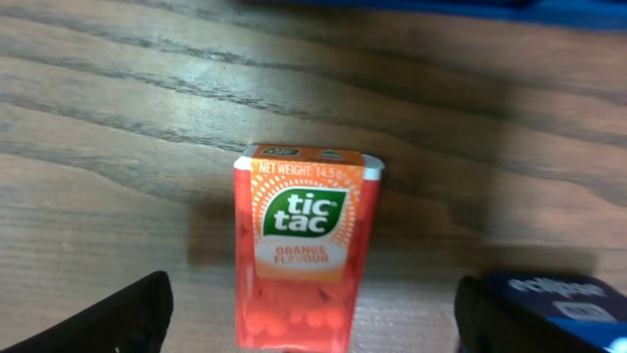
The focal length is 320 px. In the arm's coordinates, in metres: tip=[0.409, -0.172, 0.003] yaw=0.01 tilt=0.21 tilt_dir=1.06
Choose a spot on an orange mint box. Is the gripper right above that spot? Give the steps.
Orange mint box: pixel (305, 249)
Going straight down, the gripper lands at: (307, 295)
Error right in the image ≈ -0.001 m
Error up in the image ≈ 0.019 m
Image right, in the arm's axes = (cos(yaw), sin(yaw)) = (cos(0.01), sin(0.01)) = (1.000, 0.010)
Image up, in the arm's axes = (-sin(yaw), cos(yaw)) = (-0.010, 1.000)
Move = error right × image right + error up × image up = -0.001 × (1.000, 0.010) + 0.019 × (-0.010, 1.000) = (-0.001, 0.019) m
Goal = tip + move = (0.409, -0.172) + (-0.001, 0.019) = (0.408, -0.153) m
Length of the move = √((-0.001)² + 0.019²) = 0.019 m
Lined up (within 0.02 m)? 0.019 < 0.02, so yes
